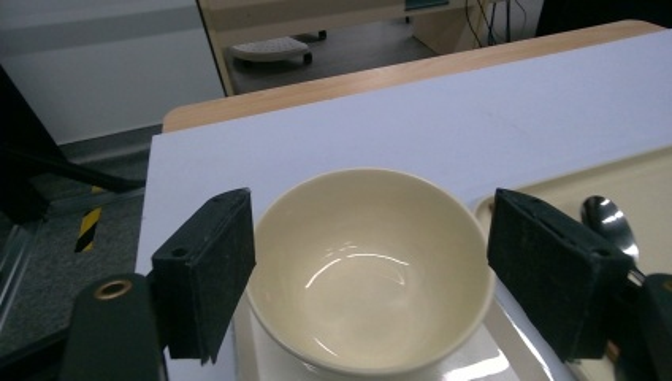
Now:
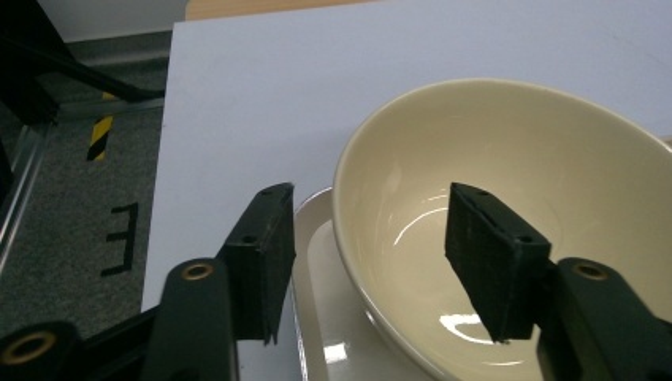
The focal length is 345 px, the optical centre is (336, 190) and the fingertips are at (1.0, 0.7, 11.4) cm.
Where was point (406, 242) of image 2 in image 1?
[317, 284]
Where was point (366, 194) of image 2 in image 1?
[276, 253]
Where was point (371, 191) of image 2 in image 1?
[280, 250]
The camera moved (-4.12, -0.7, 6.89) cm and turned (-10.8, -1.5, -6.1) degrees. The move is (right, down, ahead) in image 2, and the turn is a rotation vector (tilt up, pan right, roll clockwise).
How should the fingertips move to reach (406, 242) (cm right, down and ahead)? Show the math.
Same point in image 1: (317, 284)
Lens distortion: small
Without the rotation = (317, 284) rotated by (10.8, 1.5, 6.1) degrees = (320, 215)
Disparity in x = 320 - 406 = -86 px
Pixels from centre = 320 - 336 = -16 px
Depth = (focal length × move right - pixels from centre × move ahead) / disparity = (345 × (-4.12) - (-16) × 6.89) / (-86) = (-1421.4 - (-110.24)) / (-86) = -1311.16 / (-86) = 15.2 cm
Right of the camera = (x - centre x) × depth / focal length = (406 - 336) × 15.2 / 345 = 3.1 cm
Down from the camera = (y - centre y) × depth / focal length = (242 - 190) × 15.2 / 345 = 2.3 cm
From the fingertips = (right, down, depth) - fingertips = (3.1, 2.3, 15.2) - (1.0, 0.7, 11.4) = (2.1, 1.6, 3.8) cm
Would the fingertips close on that exact spot? no
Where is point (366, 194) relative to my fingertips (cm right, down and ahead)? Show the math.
Same point in image 1: (276, 253)
Lens distortion: small
Without the rotation = (276, 253) rotated by (10.8, 1.5, 6.1) degrees = (283, 181)
Disparity in x = 283 - 366 = -83 px
Pixels from centre = 283 - 336 = -53 px
Depth = (focal length × move right - pixels from centre × move ahead) / disparity = (345 × (-4.12) - (-53) × 6.89) / (-83) = (-1421.4 - (-365.17)) / (-83) = -1056.23 / (-83) = 12.7 cm
Right of the camera = (x - centre x) × depth / focal length = (366 - 336) × 12.7 / 345 = 1.1 cm
Down from the camera = (y - centre y) × depth / focal length = (194 - 190) × 12.7 / 345 = 0.1 cm
From the fingertips = (right, down, depth) - fingertips = (1.1, 0.1, 12.7) - (1.0, 0.7, 11.4) = (0.1, -0.6, 1.3) cm
Would the fingertips close on that exact spot? no
